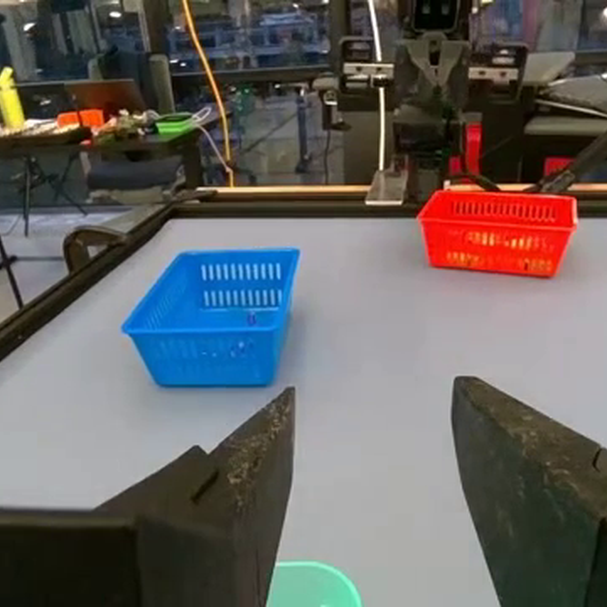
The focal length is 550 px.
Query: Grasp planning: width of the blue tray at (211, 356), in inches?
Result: Around 4.6in
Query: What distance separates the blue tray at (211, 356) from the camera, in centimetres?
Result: Around 38.6cm
